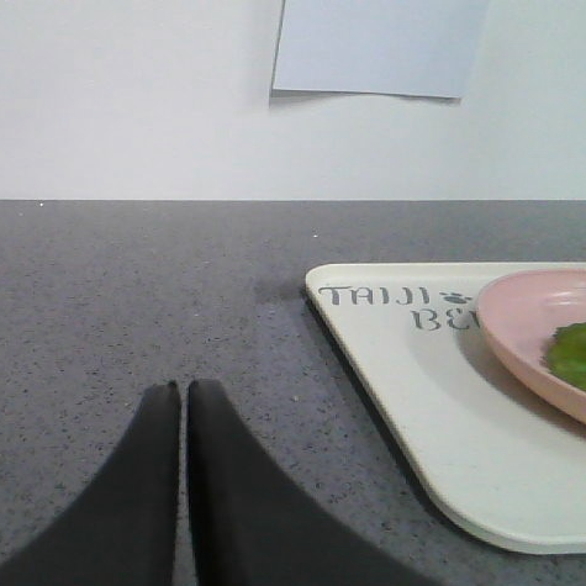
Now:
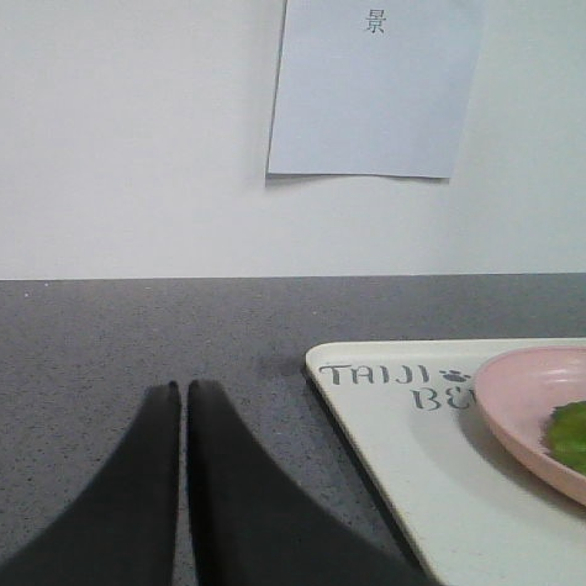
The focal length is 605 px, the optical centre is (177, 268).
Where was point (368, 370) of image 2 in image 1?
[368, 292]
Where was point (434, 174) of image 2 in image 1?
[446, 94]
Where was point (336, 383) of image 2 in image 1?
[335, 303]
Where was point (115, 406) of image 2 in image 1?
[111, 323]
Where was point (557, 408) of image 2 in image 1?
[559, 329]
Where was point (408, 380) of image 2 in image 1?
[409, 301]
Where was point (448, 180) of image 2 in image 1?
[459, 101]
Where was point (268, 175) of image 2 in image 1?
[273, 93]
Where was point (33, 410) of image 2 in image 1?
[29, 325]
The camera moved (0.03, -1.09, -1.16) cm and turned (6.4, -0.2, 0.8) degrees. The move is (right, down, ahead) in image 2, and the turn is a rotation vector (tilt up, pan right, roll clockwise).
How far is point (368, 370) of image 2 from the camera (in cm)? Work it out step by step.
Same point in image 1: (368, 292)
Lens distortion: small
Corrected for the turn = (368, 292) rotated by (-6.4, 0.2, -0.8) degrees = (373, 358)
Shift in y = 358 - 370 = -12 px
Pixels from centre = 358 - 268 = 90 px
Depth = (focal length * move down - pixels from centre * move ahead) / shift = (605 * (-1.09) - 90 * (-1.16)) / (-12) = (-659.45 - (-104.4)) / (-12) = -555.05 / (-12) = 46.3 cm
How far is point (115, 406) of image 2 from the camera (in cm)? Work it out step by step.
Same point in image 1: (111, 323)
Lens distortion: small
Corrected for the turn = (111, 323) rotated by (-6.4, 0.2, -0.8) degrees = (113, 393)
Shift in y = 393 - 406 = -13 px
Pixels from centre = 393 - 268 = 125 px
Depth = (focal length * move down - pixels from centre * move ahead) / shift = (605 * (-1.09) - 125 * (-1.16)) / (-13) = (-659.45 - (-145)) / (-13) = -514.45 / (-13) = 39.6 cm
